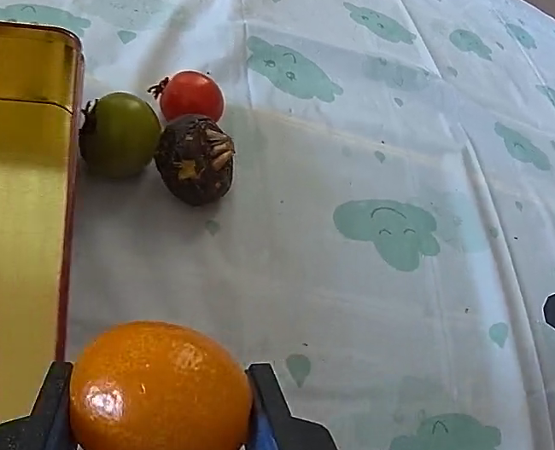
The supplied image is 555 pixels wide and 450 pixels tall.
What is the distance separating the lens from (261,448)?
0.093m

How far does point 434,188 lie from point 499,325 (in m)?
0.091

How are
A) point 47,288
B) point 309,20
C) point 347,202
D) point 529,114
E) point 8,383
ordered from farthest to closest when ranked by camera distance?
1. point 529,114
2. point 309,20
3. point 347,202
4. point 47,288
5. point 8,383

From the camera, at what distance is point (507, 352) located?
0.264 meters

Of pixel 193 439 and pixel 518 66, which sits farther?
pixel 518 66

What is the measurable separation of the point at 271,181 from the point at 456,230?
119 mm

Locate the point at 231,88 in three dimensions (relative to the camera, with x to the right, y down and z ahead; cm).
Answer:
(-2.4, -7.8, 29.4)

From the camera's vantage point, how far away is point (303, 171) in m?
0.277

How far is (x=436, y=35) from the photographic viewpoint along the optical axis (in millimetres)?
454

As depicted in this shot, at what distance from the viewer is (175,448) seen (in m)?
0.091

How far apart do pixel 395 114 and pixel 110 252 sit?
219 mm

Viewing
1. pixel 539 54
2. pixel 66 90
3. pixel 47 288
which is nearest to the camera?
pixel 47 288

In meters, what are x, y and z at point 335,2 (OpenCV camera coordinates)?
(0.055, -0.185, 0.413)

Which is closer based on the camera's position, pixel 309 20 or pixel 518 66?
pixel 309 20

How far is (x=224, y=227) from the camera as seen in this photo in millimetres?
236

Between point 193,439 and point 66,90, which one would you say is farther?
point 66,90

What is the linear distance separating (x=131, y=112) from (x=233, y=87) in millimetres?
98

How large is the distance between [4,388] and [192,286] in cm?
8.6

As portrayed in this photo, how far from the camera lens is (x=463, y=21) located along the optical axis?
0.509 meters

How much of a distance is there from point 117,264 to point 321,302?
9.1 centimetres

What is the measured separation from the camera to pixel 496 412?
0.786 ft

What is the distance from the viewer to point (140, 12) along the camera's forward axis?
30.9cm

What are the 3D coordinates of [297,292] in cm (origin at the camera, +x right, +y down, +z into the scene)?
(0.9, 3.0, 23.2)
